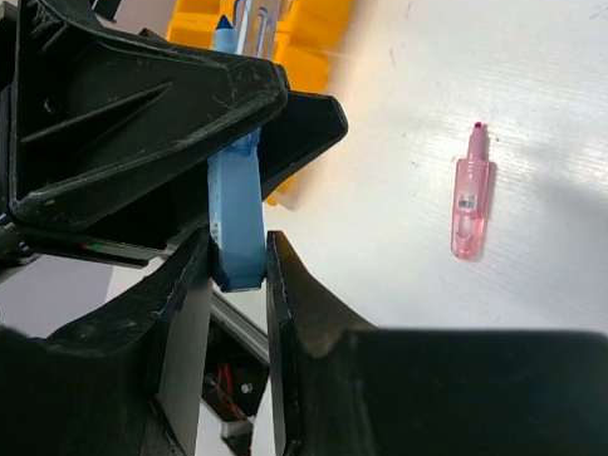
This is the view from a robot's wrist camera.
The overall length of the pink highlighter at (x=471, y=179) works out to 11.6 cm.
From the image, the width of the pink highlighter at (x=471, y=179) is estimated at 2.4 cm.
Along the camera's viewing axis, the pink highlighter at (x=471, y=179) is 40.6 cm out.
